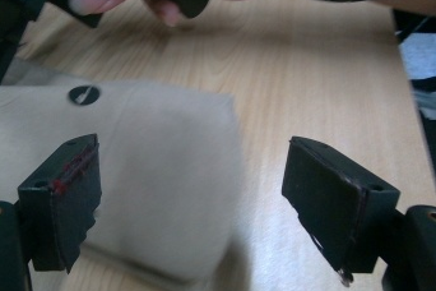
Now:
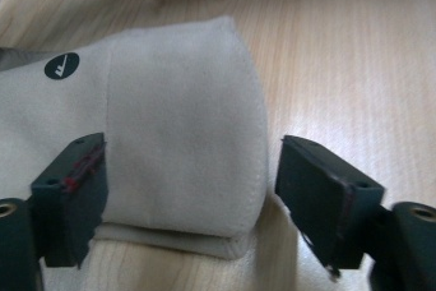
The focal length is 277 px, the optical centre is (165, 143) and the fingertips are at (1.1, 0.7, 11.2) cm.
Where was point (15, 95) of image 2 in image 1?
[35, 109]
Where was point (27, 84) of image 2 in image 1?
[48, 103]
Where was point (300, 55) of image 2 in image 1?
[284, 114]
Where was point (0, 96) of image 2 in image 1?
[21, 107]
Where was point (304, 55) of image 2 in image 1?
[287, 115]
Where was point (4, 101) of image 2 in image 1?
[23, 112]
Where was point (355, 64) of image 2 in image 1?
[327, 128]
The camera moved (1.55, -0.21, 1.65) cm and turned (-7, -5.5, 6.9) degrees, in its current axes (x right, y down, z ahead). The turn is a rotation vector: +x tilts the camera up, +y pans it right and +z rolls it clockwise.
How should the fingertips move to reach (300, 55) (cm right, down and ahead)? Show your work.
Same point in image 1: (284, 114)
Lens distortion: small
Without the rotation = (284, 114) rotated by (7, 5.5, -6.9) degrees = (313, 60)
Shift in x = 313 - 300 = 13 px
Pixels from centre = 313 - 165 = 148 px
Depth = (focal length * move right - pixels from centre * move ahead) / shift = (277 * 1.55 - 148 * 1.65) / 13 = (429.35 - 244.2) / 13 = 185.15 / 13 = 14.2 cm
Right of the camera = (x - centre x) * depth / focal length = (300 - 165) * 14.2 / 277 = 6.9 cm
Down from the camera = (y - centre y) * depth / focal length = (55 - 143) * 14.2 / 277 = -4.5 cm
From the fingertips = (right, down, depth) - fingertips = (6.9, -4.5, 14.2) - (1.1, 0.7, 11.2) = (5.8, -5.2, 3.0) cm
Would closing now pinch that exact spot? no
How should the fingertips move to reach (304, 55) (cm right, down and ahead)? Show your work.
Same point in image 1: (287, 115)
Lens distortion: small
Without the rotation = (287, 115) rotated by (7, 5.5, -6.9) degrees = (317, 61)
Shift in x = 317 - 304 = 13 px
Pixels from centre = 317 - 165 = 152 px
Depth = (focal length * move right - pixels from centre * move ahead) / shift = (277 * 1.55 - 152 * 1.65) / 13 = (429.35 - 250.8) / 13 = 178.55 / 13 = 13.7 cm
Right of the camera = (x - centre x) * depth / focal length = (304 - 165) * 13.7 / 277 = 6.9 cm
Down from the camera = (y - centre y) * depth / focal length = (55 - 143) * 13.7 / 277 = -4.4 cm
From the fingertips = (right, down, depth) - fingertips = (6.9, -4.4, 13.7) - (1.1, 0.7, 11.2) = (5.8, -5.1, 2.5) cm
Would closing now pinch that exact spot? no
